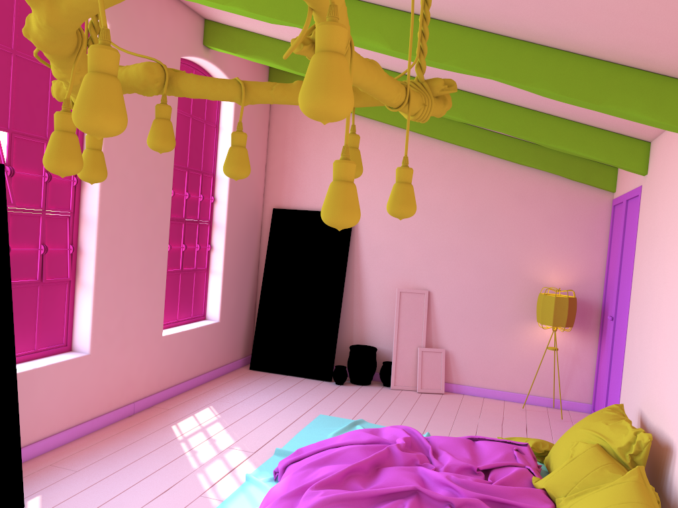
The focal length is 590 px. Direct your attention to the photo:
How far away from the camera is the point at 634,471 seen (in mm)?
3411

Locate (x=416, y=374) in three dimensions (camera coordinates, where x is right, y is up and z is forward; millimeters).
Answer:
(982, -1444, 7479)

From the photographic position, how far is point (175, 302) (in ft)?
22.0

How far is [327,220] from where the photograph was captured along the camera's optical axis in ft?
4.79

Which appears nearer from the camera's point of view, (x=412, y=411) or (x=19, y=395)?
(x=19, y=395)

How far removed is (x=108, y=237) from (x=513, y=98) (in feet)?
12.5

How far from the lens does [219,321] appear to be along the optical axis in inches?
288

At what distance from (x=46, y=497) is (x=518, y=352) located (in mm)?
5385

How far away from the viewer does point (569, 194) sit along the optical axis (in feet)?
23.2

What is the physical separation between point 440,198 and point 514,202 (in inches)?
36.0

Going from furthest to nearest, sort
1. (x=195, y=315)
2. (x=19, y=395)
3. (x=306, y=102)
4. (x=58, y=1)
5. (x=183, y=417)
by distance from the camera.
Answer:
(x=195, y=315)
(x=183, y=417)
(x=19, y=395)
(x=58, y=1)
(x=306, y=102)

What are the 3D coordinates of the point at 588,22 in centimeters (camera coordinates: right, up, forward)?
(132, 126, 310)

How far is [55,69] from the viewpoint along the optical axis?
171 cm

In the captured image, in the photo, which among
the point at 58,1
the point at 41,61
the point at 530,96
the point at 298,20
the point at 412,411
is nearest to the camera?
the point at 58,1

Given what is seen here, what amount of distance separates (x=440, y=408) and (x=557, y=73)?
426 centimetres

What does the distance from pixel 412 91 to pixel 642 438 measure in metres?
2.91

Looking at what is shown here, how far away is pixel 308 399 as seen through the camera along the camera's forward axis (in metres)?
6.72

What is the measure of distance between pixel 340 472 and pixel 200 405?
9.60 feet

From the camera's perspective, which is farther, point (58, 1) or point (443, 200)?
point (443, 200)

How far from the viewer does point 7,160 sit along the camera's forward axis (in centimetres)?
436

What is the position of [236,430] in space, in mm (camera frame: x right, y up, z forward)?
(-968, -1595, 5521)

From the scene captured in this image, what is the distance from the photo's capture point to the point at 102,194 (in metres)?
5.06
